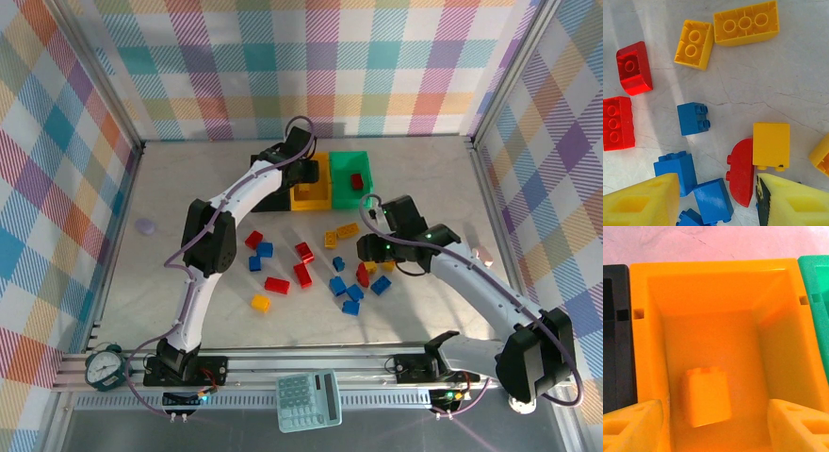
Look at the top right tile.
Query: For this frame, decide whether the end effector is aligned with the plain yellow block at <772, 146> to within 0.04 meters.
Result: no
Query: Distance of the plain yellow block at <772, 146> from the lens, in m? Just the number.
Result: 0.18
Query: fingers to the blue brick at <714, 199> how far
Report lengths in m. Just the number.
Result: 0.13
